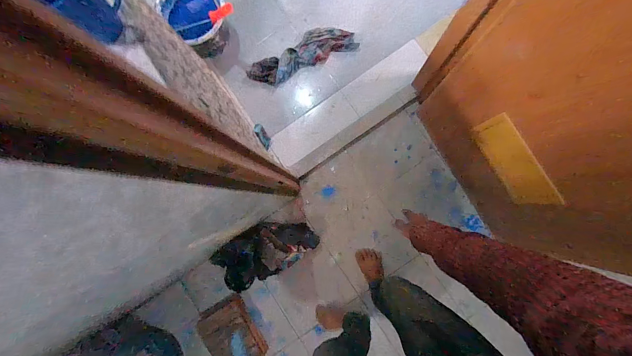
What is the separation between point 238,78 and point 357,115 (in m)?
0.561

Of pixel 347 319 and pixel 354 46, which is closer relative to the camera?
pixel 347 319

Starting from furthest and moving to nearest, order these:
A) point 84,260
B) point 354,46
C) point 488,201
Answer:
point 354,46, point 488,201, point 84,260

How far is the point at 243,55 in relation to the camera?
1.269m

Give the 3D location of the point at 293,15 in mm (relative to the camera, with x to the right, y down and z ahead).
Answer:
(-102, -750, 1293)

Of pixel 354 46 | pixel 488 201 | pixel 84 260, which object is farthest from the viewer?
pixel 354 46

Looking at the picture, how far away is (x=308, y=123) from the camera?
127.1cm

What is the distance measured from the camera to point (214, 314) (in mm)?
1110

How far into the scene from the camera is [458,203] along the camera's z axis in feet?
3.626

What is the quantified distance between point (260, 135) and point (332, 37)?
53.4cm

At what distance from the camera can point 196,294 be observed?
1.113 metres

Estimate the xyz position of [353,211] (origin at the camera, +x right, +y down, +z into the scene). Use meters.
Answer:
(0.154, 0.138, 1.159)

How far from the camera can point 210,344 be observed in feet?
3.594

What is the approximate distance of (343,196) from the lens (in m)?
1.171

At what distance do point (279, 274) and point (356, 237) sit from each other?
35.4cm

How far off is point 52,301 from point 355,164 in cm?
97.0

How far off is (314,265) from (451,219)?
57.4 cm

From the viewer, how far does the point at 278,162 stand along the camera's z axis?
121.5 cm

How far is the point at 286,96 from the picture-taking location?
1275mm

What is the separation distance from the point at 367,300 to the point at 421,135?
2.256ft

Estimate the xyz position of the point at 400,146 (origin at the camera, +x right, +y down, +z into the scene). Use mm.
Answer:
(347, -128, 1153)

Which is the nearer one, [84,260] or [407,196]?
[84,260]
